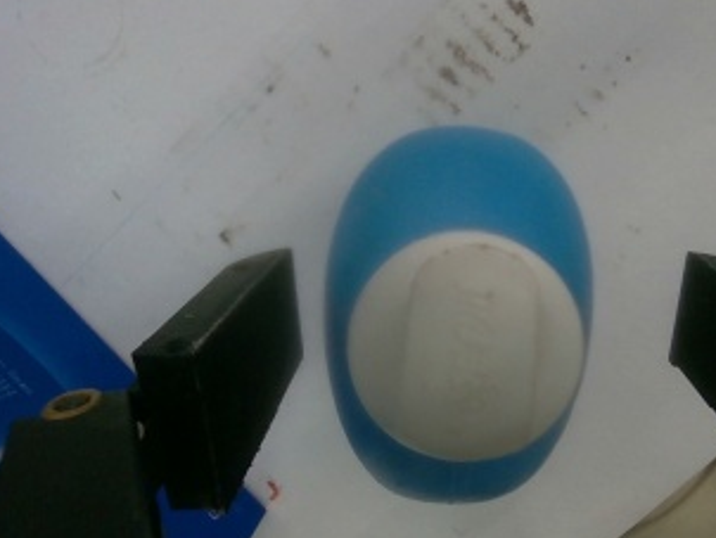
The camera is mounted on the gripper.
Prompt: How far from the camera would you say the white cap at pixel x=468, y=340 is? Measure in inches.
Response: 2.4 in.

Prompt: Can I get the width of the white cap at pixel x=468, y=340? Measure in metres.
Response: 0.031 m.

